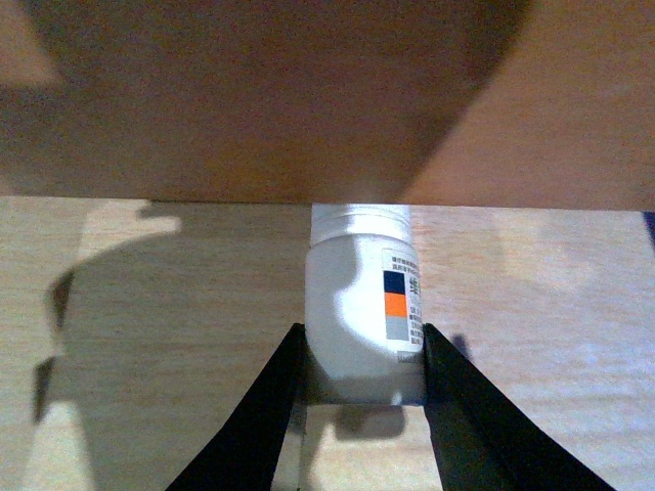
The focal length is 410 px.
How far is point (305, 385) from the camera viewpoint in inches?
3.57

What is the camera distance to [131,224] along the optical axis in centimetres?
16.0

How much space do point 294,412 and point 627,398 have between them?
0.136m

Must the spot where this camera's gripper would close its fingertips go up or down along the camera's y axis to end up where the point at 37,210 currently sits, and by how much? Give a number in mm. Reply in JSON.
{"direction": "up", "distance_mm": 39}

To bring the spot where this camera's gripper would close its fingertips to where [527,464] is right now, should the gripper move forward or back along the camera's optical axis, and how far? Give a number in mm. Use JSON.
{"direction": "back", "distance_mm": 40}

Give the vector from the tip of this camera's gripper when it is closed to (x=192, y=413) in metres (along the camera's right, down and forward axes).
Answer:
(-0.053, 0.032, 0.036)

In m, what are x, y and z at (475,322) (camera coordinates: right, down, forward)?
(0.056, 0.028, 0.154)

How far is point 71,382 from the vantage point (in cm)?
13.8

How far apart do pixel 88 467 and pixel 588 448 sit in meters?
0.167

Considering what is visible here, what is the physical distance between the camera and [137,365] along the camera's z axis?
0.141 meters

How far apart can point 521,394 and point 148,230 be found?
0.152 m

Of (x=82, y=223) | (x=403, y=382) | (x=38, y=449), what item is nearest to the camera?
(x=403, y=382)

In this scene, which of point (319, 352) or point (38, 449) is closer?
point (319, 352)

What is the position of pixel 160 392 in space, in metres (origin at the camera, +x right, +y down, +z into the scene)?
(-0.057, 0.048, 0.138)

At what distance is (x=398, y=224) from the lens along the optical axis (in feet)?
0.323

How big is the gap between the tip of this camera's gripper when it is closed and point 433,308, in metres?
0.063

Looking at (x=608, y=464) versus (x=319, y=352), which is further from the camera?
(x=608, y=464)

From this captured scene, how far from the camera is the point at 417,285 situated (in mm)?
98

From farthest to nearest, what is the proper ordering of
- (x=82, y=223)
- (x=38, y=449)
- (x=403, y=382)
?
1. (x=82, y=223)
2. (x=38, y=449)
3. (x=403, y=382)

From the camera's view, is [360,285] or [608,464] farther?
[608,464]

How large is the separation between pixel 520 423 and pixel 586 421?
100mm

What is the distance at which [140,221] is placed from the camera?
16.1 centimetres

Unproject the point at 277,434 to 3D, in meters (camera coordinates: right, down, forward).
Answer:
(-0.008, 0.030, 0.067)

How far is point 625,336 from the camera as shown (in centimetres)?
15.6

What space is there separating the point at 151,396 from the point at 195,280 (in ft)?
0.139

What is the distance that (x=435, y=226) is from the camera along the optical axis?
0.170 m

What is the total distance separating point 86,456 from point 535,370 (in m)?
0.157
